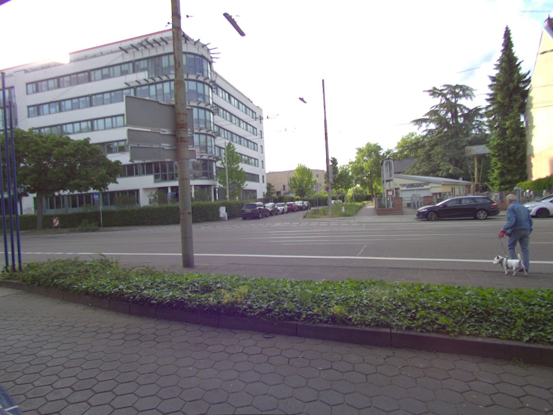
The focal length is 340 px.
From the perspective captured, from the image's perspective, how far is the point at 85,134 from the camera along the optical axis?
43.7 m

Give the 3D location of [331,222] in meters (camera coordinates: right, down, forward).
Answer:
(4.12, 1.12, 26.34)

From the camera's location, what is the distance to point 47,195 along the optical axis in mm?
31109

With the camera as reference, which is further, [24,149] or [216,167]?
[216,167]

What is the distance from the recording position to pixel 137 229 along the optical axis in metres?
30.8

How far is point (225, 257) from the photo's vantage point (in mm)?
11517

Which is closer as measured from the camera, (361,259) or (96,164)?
(361,259)

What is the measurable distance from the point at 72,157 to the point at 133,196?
38.9 feet

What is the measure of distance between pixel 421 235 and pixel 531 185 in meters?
27.8

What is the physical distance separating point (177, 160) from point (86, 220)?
98.7ft

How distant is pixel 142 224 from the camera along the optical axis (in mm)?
32503

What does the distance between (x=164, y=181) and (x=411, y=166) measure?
181ft

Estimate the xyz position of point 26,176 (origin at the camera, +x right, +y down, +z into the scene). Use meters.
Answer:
(-22.30, -2.66, 29.50)

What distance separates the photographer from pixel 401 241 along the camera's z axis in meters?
13.3

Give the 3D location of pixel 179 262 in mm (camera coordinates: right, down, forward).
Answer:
(-3186, 1735, 11091)

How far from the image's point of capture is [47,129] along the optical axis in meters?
45.3

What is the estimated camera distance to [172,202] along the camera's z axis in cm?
3815

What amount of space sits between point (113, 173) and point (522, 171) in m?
43.4

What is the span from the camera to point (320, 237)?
16.1 meters

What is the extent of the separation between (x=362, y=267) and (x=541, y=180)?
3148cm

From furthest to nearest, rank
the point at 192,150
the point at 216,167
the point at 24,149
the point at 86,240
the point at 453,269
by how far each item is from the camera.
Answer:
the point at 216,167 > the point at 24,149 > the point at 86,240 > the point at 192,150 > the point at 453,269

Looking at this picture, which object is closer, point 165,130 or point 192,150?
point 165,130

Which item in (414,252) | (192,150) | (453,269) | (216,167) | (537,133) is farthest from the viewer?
(216,167)
